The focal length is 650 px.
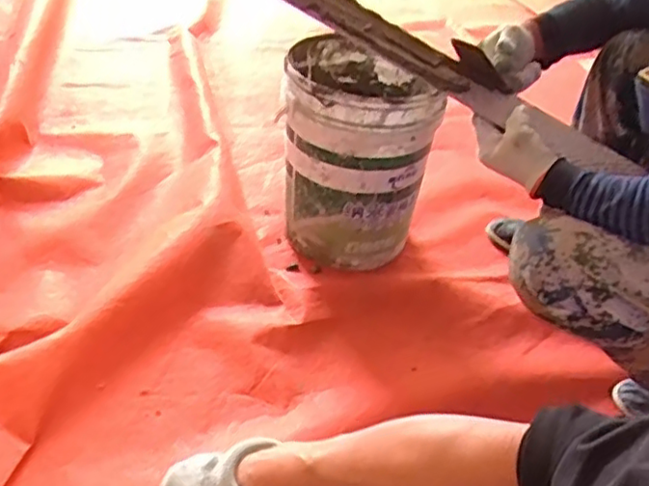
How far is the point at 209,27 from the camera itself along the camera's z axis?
7.200 ft

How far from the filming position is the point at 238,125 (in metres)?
1.731

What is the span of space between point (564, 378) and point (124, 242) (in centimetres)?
85.0

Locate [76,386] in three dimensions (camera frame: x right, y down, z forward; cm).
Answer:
(-38.4, 22.2, 101.5)

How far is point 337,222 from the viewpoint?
122.2 cm

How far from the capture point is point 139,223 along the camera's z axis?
1362 mm

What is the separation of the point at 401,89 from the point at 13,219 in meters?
0.822

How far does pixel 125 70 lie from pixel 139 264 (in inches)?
36.47

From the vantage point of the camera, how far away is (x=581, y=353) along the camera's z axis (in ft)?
3.588

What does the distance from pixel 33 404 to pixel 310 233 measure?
0.577 meters

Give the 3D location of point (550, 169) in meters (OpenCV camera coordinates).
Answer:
(0.280, -0.092, 0.813)

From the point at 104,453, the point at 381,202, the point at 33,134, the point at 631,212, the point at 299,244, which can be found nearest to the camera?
the point at 631,212

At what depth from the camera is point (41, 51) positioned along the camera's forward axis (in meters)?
1.812

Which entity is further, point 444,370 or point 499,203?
point 499,203

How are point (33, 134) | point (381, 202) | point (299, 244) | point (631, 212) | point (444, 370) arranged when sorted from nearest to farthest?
1. point (631, 212)
2. point (444, 370)
3. point (381, 202)
4. point (299, 244)
5. point (33, 134)

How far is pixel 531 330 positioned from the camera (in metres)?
1.200

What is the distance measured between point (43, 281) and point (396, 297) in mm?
653

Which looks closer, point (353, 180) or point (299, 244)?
point (353, 180)

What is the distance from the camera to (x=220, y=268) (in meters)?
1.219

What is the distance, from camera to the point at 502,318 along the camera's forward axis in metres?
1.219

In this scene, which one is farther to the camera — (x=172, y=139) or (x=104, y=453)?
(x=172, y=139)

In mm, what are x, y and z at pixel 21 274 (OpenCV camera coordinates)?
(-558, 58, 1206)

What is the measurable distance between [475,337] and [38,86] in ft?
4.202
